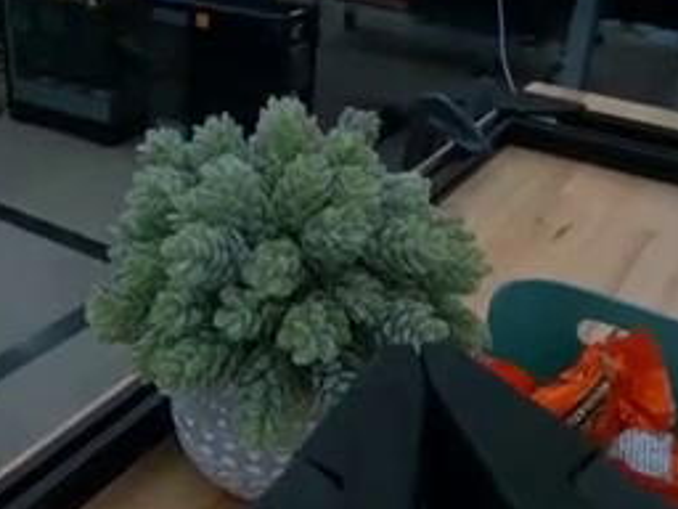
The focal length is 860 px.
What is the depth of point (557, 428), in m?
0.079
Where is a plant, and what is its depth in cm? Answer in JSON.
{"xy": [290, 258], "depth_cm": 27.2}
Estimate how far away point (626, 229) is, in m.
0.578
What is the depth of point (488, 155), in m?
0.662
